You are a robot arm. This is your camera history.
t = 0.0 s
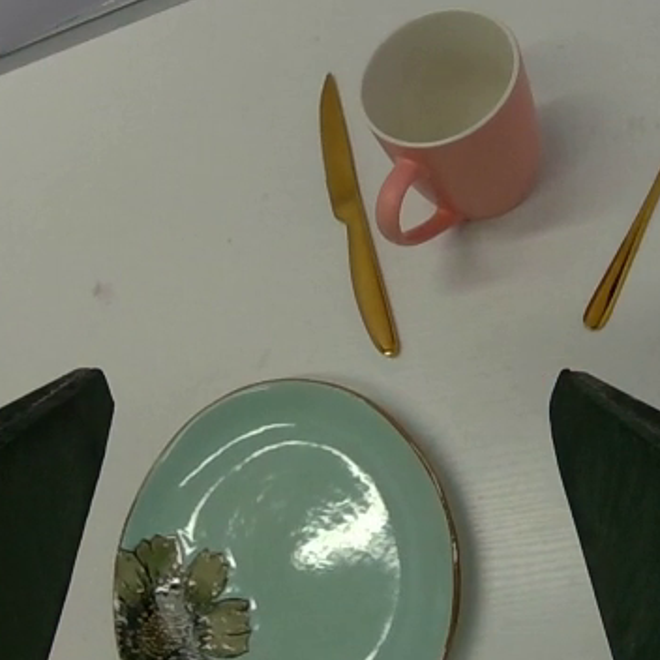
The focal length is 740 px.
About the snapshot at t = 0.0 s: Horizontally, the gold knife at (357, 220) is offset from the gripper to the right.
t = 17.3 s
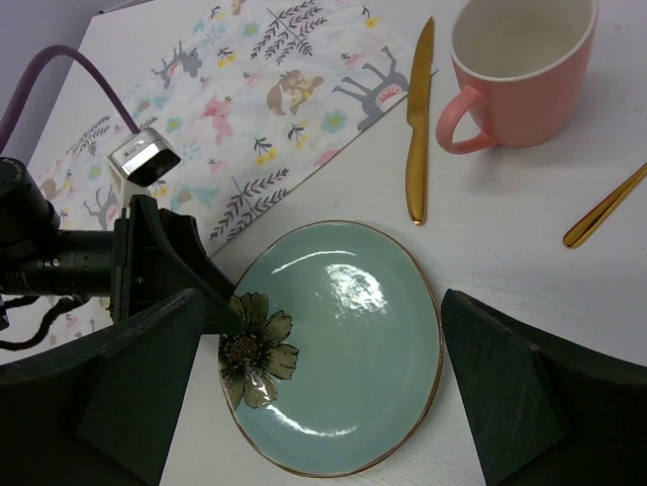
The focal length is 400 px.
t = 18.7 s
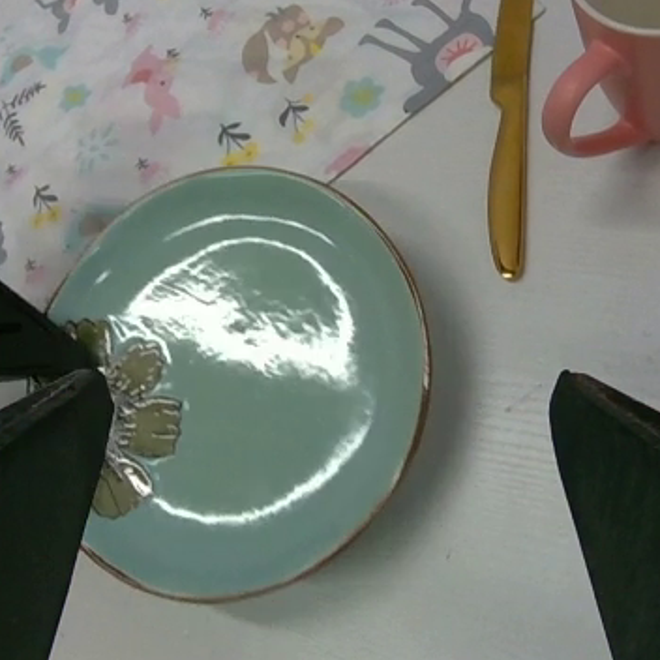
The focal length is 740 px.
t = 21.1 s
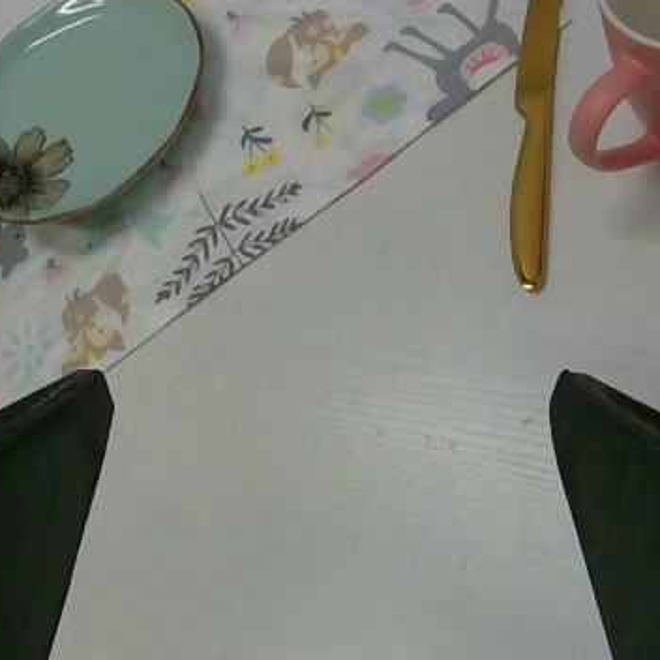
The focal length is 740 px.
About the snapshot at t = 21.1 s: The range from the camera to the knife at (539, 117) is 378 mm.
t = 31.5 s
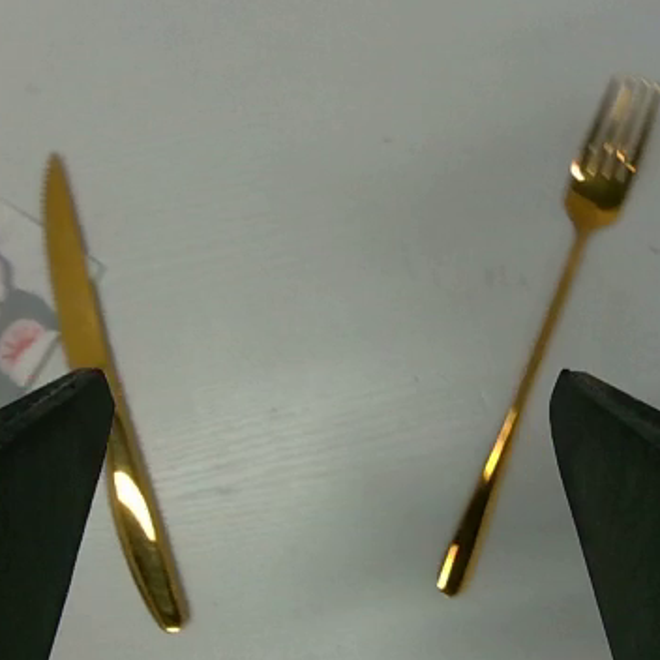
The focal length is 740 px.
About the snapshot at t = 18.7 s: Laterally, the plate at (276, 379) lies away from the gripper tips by 25 mm to the left.
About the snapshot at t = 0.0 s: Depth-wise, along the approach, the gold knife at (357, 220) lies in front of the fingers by 250 mm.
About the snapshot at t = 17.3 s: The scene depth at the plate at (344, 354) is 326 mm.
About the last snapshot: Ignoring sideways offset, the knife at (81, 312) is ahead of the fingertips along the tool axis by 121 mm.
